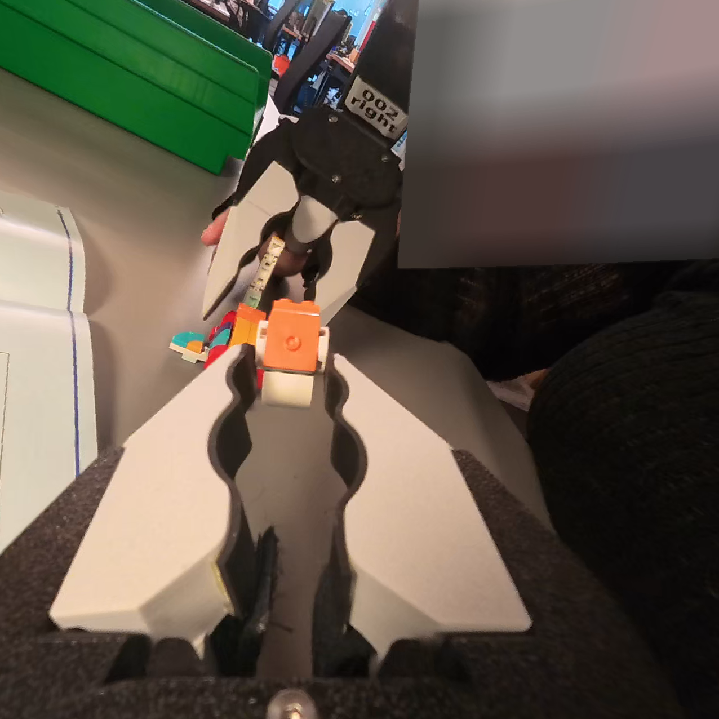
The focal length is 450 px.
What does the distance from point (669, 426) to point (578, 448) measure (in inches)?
2.12

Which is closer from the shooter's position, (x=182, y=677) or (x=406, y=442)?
(x=182, y=677)

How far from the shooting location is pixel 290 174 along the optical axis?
27.3cm

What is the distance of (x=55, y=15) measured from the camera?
14.94 inches

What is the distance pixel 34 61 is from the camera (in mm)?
398

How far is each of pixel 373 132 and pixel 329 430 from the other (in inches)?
7.37

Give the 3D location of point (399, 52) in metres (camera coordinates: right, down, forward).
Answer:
(0.015, -0.145, 0.240)

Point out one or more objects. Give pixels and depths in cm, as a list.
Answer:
- green bin [98, 32]: 39.0 cm

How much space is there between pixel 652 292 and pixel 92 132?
483 mm

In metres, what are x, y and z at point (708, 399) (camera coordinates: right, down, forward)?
(0.176, 0.024, 0.266)

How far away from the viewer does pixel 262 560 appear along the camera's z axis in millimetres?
168

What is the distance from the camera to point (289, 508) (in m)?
0.196

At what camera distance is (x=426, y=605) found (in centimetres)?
6.4

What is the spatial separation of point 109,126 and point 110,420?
37.8 centimetres

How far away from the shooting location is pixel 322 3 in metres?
4.559

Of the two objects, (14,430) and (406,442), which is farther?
(14,430)

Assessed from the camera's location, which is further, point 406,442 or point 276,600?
point 276,600

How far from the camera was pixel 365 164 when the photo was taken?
11.61 inches
